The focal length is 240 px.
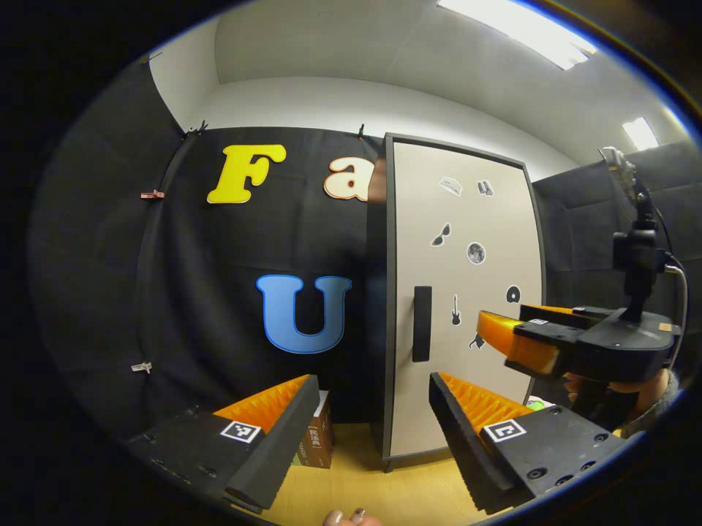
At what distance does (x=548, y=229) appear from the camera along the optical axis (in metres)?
0.98

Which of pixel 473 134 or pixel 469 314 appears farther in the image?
pixel 473 134

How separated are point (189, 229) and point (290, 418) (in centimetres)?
87.4

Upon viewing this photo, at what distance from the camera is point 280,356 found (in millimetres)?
733

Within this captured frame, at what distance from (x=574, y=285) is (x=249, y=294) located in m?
1.49

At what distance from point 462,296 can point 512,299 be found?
0.439 ft

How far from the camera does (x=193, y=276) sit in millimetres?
696

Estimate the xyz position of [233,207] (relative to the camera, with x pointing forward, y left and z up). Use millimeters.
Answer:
(761, 434, 232)

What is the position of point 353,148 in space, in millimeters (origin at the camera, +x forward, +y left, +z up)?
(900, 0, 560)

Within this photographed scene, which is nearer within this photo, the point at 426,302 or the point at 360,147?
the point at 426,302

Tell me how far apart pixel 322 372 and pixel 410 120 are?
1513 mm

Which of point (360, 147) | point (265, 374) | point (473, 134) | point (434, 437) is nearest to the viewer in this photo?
point (434, 437)

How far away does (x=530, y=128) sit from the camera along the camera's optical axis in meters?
1.34

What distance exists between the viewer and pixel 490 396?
9.0 centimetres

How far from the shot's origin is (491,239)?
0.42m

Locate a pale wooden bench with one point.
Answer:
(374, 489)

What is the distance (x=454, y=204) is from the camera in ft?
1.40

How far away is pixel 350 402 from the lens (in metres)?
0.74
